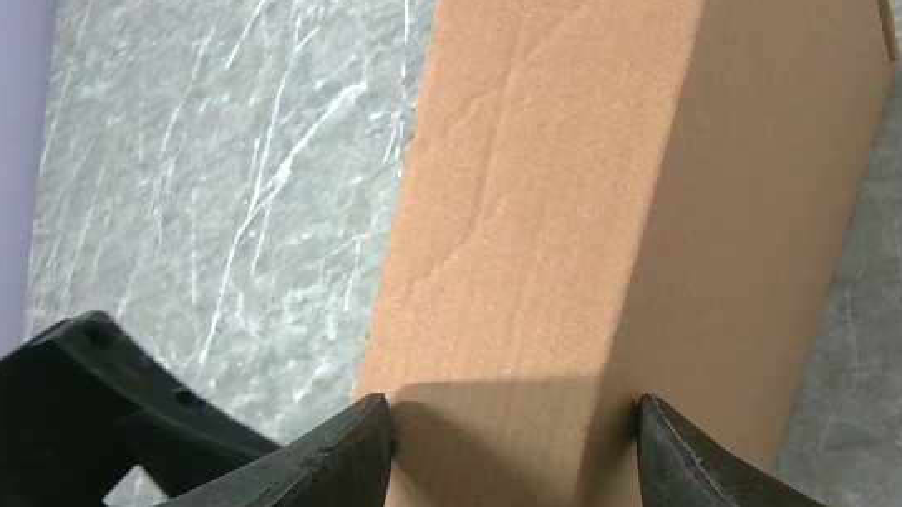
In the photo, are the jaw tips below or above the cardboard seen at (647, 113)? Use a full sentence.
In the photo, the jaw tips are below the cardboard seen at (647, 113).
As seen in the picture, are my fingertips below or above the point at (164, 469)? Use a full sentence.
In the picture, the fingertips are above the point at (164, 469).
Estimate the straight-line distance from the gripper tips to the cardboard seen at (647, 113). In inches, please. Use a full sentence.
From the fingertips, the distance to the cardboard comes to 2.8 inches.
